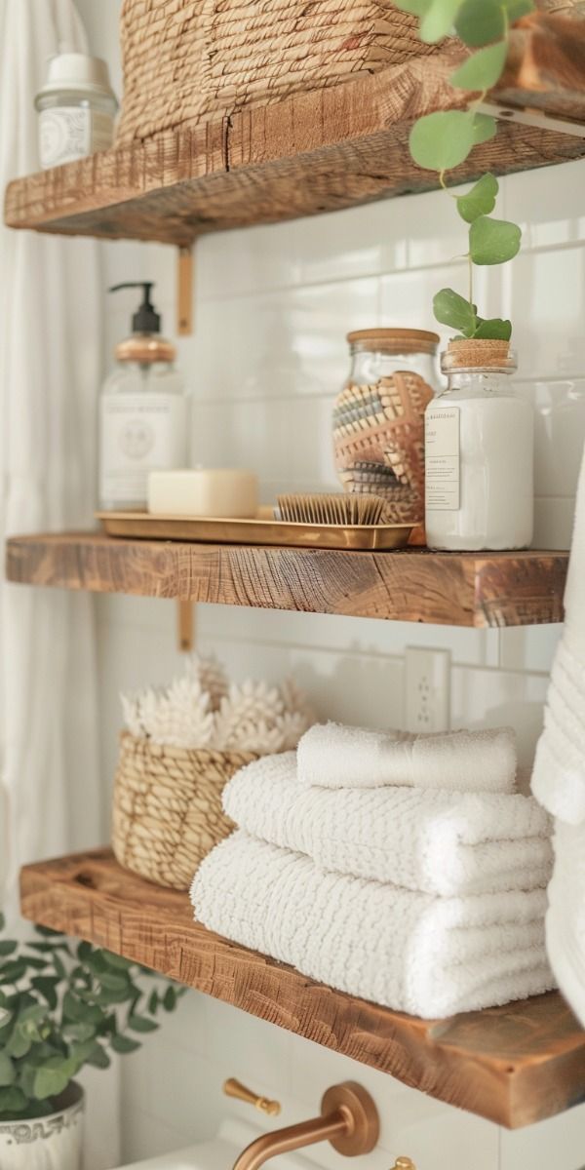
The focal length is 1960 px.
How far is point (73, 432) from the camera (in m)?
2.077
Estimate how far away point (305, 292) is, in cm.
185.5
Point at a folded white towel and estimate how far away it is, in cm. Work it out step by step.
Pixel: (373, 929)
Edge pixels: (194, 887), (552, 978)
Apparent size = √((552 - 194)² + (978 - 887)²) = 369 px
Actual size ≈ 27.6 cm
Depth = focal length · actual size / apparent size = 1960 · 27.6 / 369 = 146.6 cm
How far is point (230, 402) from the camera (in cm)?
196.5
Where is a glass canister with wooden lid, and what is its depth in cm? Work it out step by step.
Pixel: (385, 417)
Edge pixels: (390, 329), (392, 521)
Apparent size = √((392 - 390)² + (521 - 329)²) = 192 px
Actual size ≈ 15.5 cm
Depth = focal length · actual size / apparent size = 1960 · 15.5 / 192 = 158.2 cm
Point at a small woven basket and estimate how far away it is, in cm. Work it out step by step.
Pixel: (170, 807)
Edge pixels: (148, 878), (187, 749)
Apparent size = √((187 - 148)² + (878 - 749)²) = 135 px
Actual size ≈ 12.1 cm
Depth = focal length · actual size / apparent size = 1960 · 12.1 / 135 = 175.7 cm
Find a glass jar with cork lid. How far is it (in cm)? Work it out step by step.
Pixel: (479, 451)
Edge pixels: (476, 339), (479, 548)
Apparent size = √((479 - 476)² + (548 - 339)²) = 209 px
Actual size ≈ 15.7 cm
Depth = focal length · actual size / apparent size = 1960 · 15.7 / 209 = 147.2 cm
